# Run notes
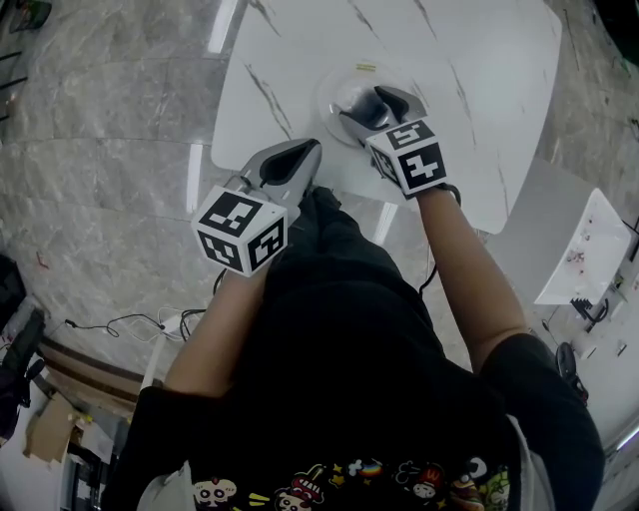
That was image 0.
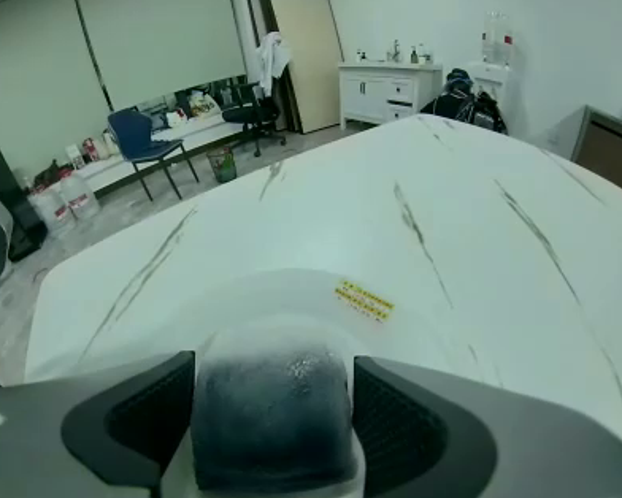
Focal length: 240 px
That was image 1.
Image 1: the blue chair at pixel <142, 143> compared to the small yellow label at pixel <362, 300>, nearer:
small yellow label
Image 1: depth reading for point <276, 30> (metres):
2.24
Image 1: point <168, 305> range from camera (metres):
0.15
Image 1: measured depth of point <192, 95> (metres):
2.63
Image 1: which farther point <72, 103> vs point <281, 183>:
point <72, 103>
